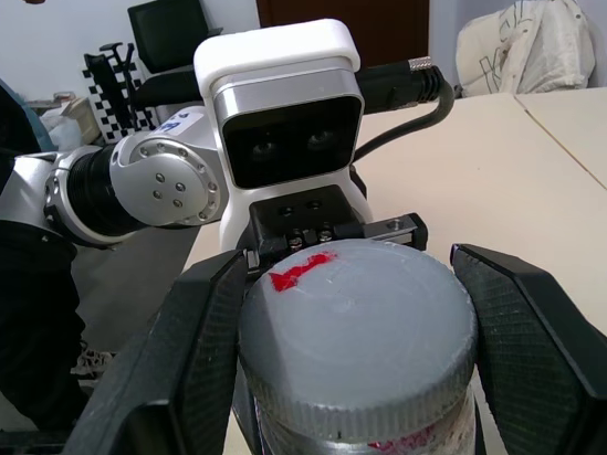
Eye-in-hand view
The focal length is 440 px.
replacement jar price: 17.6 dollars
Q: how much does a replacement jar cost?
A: 17.6 dollars
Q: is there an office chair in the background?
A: yes, there is
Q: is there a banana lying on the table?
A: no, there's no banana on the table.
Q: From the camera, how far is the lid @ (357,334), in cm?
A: 8.1
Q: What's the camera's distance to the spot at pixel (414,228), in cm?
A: 15.5
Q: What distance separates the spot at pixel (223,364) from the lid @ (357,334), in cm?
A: 2.5
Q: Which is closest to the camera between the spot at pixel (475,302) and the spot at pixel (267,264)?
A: spot at pixel (475,302)
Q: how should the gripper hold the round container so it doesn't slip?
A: grip it firmly by both sides and keep it upright
